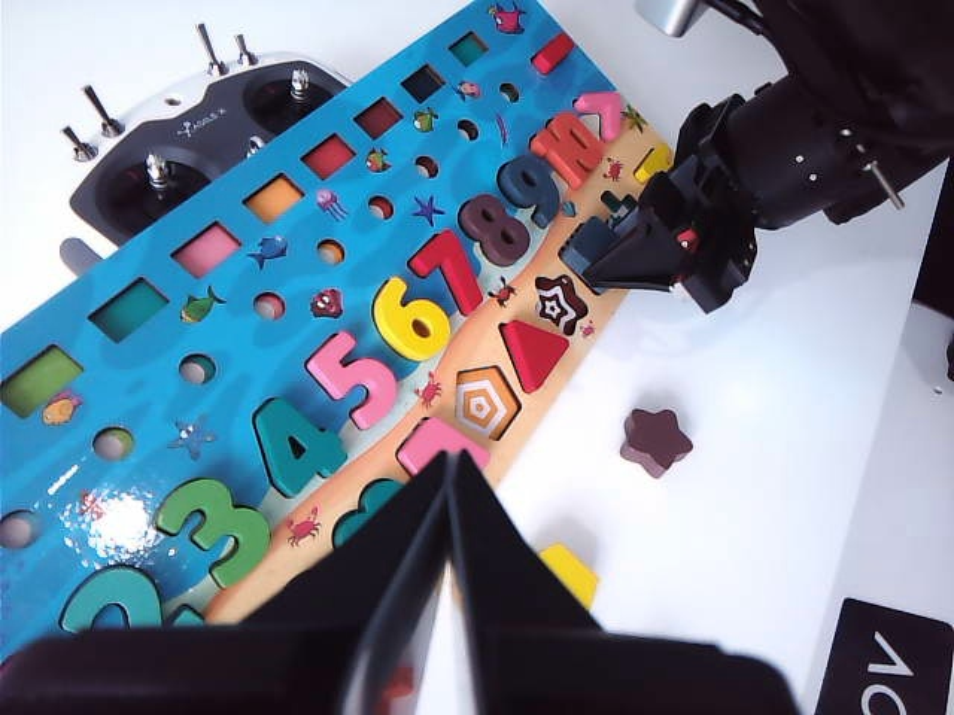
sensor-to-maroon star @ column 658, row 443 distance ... 12.8 in.
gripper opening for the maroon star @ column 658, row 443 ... 1.3 in.
